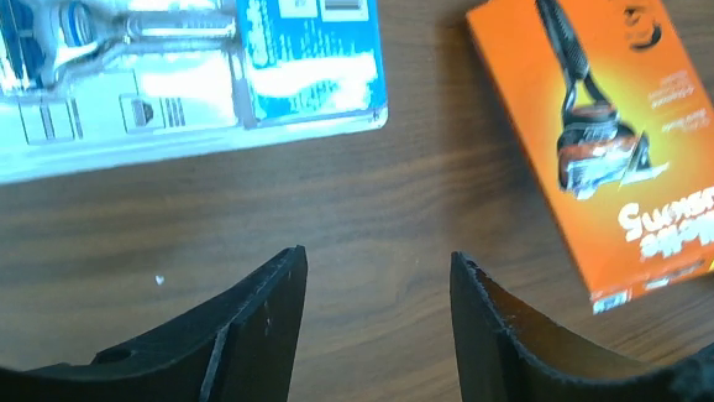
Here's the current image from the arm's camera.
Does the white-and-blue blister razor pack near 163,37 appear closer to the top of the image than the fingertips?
yes
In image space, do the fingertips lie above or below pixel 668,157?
below
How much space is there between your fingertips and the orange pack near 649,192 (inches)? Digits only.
7.2
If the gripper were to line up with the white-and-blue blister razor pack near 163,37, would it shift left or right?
left
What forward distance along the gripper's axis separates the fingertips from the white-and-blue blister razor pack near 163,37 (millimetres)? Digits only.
97
